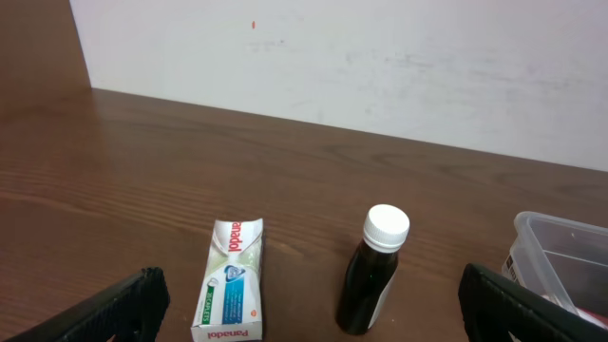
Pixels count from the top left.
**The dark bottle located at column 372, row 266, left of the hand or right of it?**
right

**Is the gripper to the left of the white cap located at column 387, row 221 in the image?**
yes

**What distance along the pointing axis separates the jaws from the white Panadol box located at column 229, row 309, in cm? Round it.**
9 cm

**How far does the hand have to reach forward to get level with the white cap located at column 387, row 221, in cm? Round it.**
11 cm

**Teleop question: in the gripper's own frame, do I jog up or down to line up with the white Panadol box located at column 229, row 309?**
down

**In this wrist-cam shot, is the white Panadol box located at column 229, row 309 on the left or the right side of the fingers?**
left

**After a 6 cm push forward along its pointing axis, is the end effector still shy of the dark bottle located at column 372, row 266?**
yes

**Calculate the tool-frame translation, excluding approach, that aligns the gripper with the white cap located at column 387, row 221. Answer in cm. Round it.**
6 cm to the right / 5 cm down

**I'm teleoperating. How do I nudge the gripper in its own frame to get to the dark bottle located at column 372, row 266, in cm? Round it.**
5 cm to the right / 9 cm down / 10 cm forward

